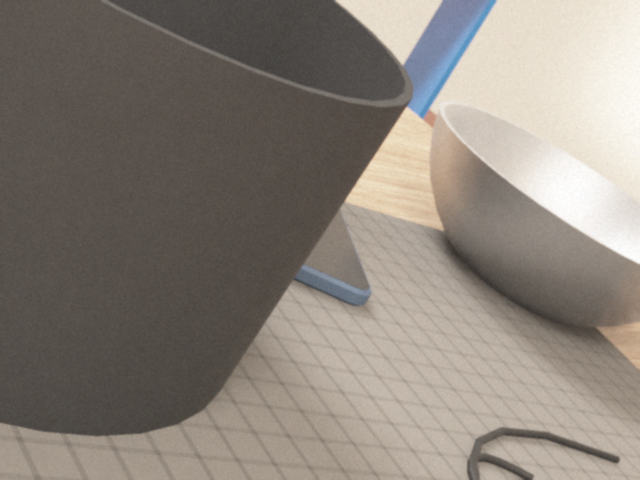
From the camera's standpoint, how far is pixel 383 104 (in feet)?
1.12

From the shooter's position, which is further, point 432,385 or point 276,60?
point 432,385

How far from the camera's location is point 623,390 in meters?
0.63

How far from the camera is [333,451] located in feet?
1.35

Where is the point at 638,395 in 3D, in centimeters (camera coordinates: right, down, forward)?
(16.2, 7.9, 63.7)

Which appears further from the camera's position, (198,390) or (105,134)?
(198,390)

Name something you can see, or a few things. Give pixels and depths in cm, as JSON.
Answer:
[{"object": "bowl", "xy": [527, 231], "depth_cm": 60.6}]

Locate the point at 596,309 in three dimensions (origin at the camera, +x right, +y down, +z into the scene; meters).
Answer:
(0.138, 0.035, 0.628)

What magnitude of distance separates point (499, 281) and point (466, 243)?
2.6 cm

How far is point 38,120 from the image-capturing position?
0.29 m

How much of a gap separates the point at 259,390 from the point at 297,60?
0.12m

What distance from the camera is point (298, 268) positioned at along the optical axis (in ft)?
1.25

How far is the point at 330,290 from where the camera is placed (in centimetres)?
52.7

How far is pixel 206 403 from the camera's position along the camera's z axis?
38.9 cm

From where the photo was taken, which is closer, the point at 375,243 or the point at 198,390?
the point at 198,390

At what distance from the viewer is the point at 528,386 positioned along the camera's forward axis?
1.847ft

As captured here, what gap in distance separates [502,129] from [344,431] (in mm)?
353

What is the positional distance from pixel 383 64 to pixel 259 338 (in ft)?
0.37
